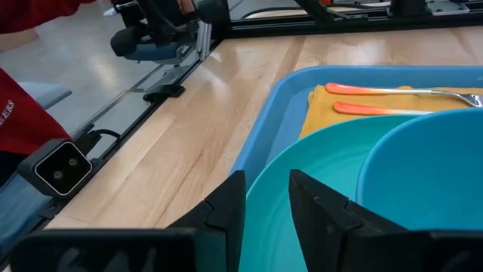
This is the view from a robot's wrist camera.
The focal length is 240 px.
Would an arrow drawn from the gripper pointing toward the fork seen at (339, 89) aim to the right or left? right
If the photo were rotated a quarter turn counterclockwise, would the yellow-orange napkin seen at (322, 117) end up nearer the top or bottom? top
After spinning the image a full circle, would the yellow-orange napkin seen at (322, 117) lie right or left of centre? right
